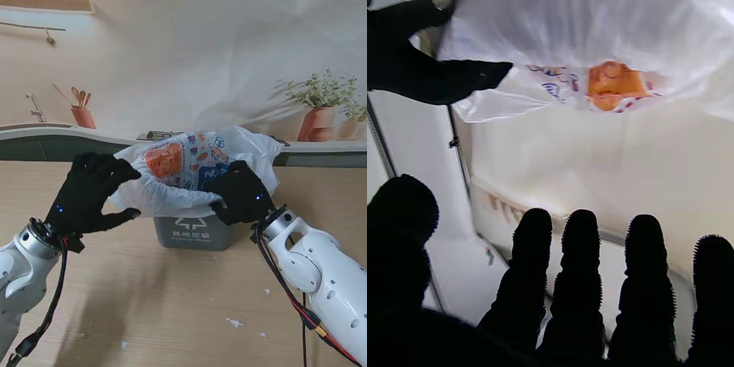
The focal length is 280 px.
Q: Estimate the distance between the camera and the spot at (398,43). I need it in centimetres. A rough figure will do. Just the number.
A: 21
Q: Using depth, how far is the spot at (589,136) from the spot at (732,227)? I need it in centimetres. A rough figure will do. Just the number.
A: 28
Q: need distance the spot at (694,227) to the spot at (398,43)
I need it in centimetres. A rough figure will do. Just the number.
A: 46
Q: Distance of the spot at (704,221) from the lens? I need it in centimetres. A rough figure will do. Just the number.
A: 44
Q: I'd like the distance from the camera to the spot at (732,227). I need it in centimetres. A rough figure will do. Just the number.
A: 42
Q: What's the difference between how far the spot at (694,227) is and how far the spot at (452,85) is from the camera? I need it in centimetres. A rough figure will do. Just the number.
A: 21
